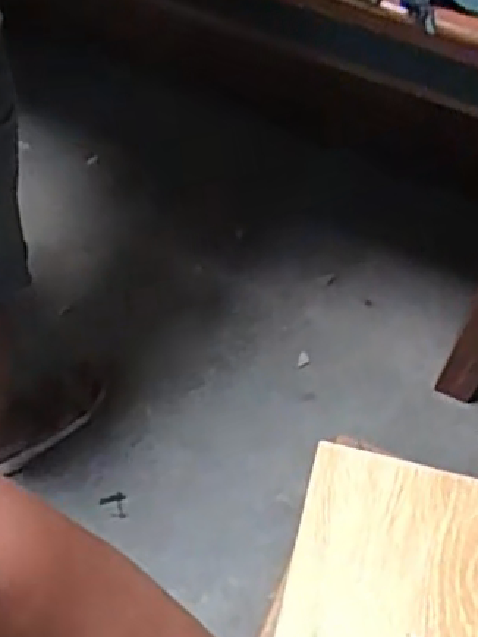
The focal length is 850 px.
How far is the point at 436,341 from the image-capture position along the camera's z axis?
1.673m

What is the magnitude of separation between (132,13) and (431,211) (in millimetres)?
805

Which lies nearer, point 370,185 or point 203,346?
point 203,346

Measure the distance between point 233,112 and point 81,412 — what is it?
2.176 feet

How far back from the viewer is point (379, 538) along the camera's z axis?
1.966 ft

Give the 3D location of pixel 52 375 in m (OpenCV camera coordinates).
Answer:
(-0.324, 0.100, 1.474)

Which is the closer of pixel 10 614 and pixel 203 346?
pixel 10 614

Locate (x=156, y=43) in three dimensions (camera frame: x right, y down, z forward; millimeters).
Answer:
(-146, -483, 1529)

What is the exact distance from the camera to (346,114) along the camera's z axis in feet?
5.518

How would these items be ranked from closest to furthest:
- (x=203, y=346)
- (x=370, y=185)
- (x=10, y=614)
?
(x=10, y=614), (x=203, y=346), (x=370, y=185)

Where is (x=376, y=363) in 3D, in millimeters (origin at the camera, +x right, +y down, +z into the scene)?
(263, 89, 1638)

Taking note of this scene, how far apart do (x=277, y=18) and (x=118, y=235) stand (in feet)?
2.671

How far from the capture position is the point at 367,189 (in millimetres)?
1977

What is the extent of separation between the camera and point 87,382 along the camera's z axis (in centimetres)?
149.3

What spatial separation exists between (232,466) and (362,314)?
1.328ft

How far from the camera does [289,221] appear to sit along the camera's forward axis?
192.2 cm

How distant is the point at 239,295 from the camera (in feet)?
5.660

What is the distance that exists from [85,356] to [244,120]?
582 mm

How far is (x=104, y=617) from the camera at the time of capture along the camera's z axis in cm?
35.8

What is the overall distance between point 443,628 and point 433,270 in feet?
4.312

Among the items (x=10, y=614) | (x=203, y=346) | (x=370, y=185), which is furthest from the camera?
(x=370, y=185)

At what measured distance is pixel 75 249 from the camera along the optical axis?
5.668ft
